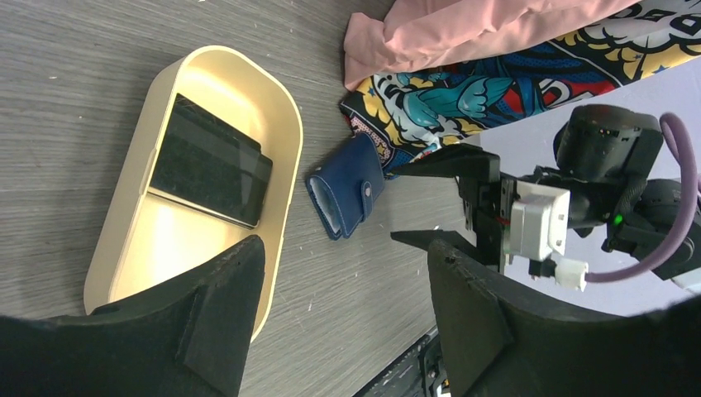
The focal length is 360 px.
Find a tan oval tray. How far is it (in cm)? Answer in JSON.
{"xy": [161, 237], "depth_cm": 22.4}
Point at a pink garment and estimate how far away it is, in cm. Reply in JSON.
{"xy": [434, 33], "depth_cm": 30.7}
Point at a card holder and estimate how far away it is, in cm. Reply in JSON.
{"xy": [346, 182], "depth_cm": 35.3}
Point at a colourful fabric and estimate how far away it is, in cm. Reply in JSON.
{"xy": [419, 109], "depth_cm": 44.6}
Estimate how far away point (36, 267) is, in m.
0.177
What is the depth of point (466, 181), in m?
0.368
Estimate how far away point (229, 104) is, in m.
0.265
